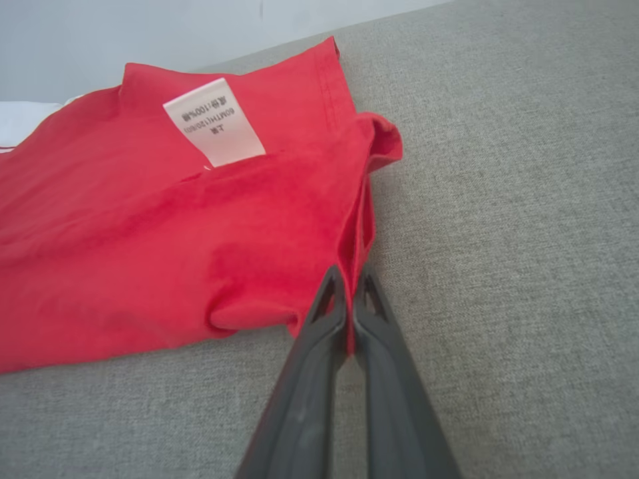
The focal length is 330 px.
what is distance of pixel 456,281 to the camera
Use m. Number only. 0.117
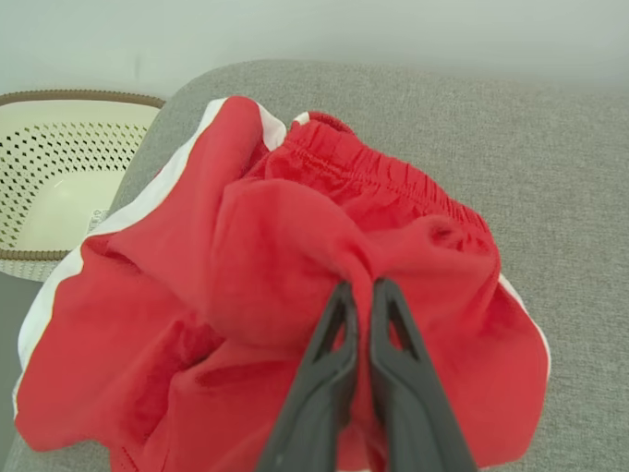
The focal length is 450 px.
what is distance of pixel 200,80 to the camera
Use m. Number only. 0.355
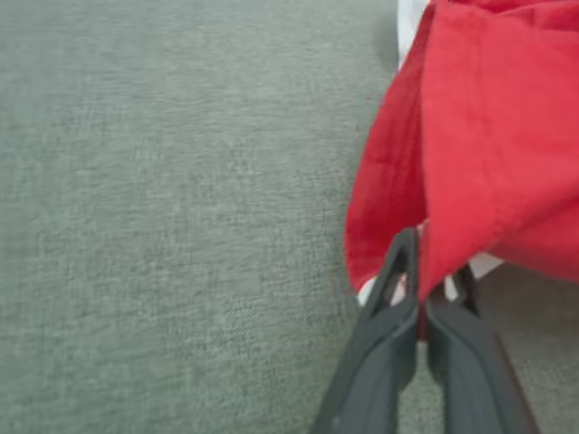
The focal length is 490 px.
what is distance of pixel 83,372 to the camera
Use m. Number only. 0.137
